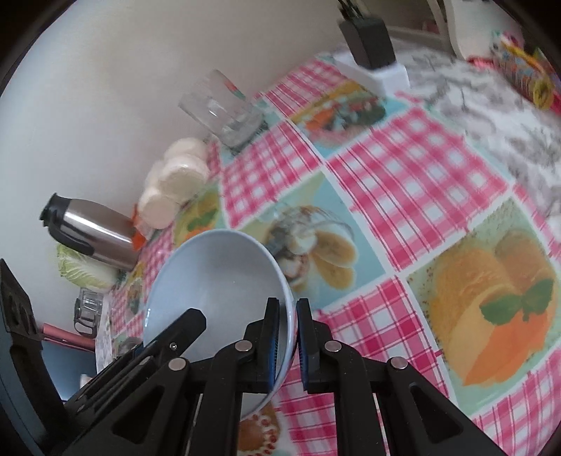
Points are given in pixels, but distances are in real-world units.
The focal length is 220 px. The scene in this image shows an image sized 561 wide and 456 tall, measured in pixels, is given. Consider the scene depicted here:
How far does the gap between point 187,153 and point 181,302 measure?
243 mm

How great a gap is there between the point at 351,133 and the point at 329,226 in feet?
0.344

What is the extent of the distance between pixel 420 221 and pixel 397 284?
0.049 metres

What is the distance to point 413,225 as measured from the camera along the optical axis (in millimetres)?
134

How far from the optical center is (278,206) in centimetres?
21.1

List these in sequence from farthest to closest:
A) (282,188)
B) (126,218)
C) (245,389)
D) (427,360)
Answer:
(126,218)
(282,188)
(427,360)
(245,389)

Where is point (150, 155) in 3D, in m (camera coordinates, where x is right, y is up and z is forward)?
(-0.327, 0.225, 0.420)

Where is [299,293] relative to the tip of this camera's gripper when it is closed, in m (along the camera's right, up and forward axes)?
(0.011, 0.000, 0.039)

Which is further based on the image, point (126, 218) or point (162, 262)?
point (126, 218)

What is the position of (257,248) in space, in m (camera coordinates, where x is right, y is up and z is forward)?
(-0.014, -0.001, 0.117)

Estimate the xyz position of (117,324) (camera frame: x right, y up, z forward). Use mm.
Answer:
(-420, -195, 398)

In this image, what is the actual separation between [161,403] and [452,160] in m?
0.224

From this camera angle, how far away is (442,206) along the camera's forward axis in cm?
12.4

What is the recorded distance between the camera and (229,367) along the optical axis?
2.44 inches

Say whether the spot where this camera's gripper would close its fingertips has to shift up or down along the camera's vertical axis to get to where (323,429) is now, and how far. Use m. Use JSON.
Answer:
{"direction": "down", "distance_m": 0.098}

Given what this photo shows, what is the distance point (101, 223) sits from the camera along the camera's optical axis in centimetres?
34.0

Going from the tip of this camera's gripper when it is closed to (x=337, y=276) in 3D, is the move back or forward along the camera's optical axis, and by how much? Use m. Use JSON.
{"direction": "forward", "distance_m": 0.027}

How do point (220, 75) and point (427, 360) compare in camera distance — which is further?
point (220, 75)

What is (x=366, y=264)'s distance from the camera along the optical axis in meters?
0.146

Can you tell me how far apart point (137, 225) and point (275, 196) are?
12.61 inches

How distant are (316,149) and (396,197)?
0.334 ft

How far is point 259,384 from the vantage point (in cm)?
6.1

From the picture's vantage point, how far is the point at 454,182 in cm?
12.2

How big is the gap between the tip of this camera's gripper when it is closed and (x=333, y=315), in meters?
0.040

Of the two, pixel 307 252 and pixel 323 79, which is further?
pixel 323 79

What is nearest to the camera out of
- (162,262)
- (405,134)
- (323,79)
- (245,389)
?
(245,389)

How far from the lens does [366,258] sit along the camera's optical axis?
14.8 centimetres
